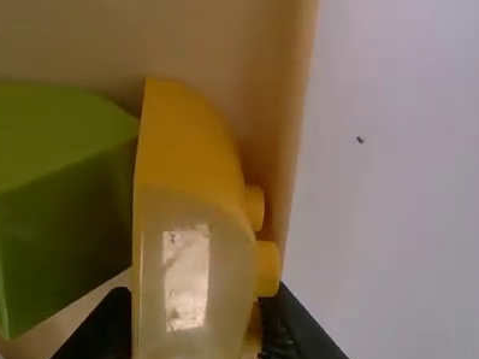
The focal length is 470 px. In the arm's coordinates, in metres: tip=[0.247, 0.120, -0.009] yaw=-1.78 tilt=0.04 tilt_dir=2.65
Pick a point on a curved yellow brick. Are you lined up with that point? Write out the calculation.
Curved yellow brick: pixel (185, 269)
Going straight down, the gripper lands at: (198, 310)
Gap right in the image ≈ -0.001 m
Gap up in the image ≈ 0.026 m
Image right, in the arm's axes = (cos(yaw), sin(yaw)) = (cos(-1.78), sin(-1.78)) = (-0.208, -0.978)
Image up, in the arm's axes = (-sin(yaw), cos(yaw)) = (0.978, -0.208)
Move = gap right × image right + gap up × image up = -0.001 × (-0.208, -0.978) + 0.026 × (0.978, -0.208) = (0.026, -0.004) m
Target = tip + move = (0.247, 0.120) + (0.026, -0.004) = (0.273, 0.116) m
Distance to move = √(0.026² + (-0.004)²) = 0.026 m
Lined up (within 0.02 m)? 0.026 ≥ 0.02, so no
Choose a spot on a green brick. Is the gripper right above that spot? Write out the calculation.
Green brick: pixel (60, 195)
Going straight down, the gripper lands at: (198, 310)
Gap right in the image ≈ -0.021 m
Gap up in the image ≈ 0.034 m
Image right, in the arm's axes = (cos(yaw), sin(yaw)) = (cos(-1.78), sin(-1.78)) = (-0.208, -0.978)
Image up, in the arm's axes = (-sin(yaw), cos(yaw)) = (0.978, -0.208)
Move = gap right × image right + gap up × image up = -0.021 × (-0.208, -0.978) + 0.034 × (0.978, -0.208) = (0.038, 0.013) m
Target = tip + move = (0.247, 0.120) + (0.038, 0.013) = (0.285, 0.133) m
Distance to move = √(0.038² + 0.013²) = 0.040 m
Lined up (within 0.02 m)? 0.040 ≥ 0.02, so no
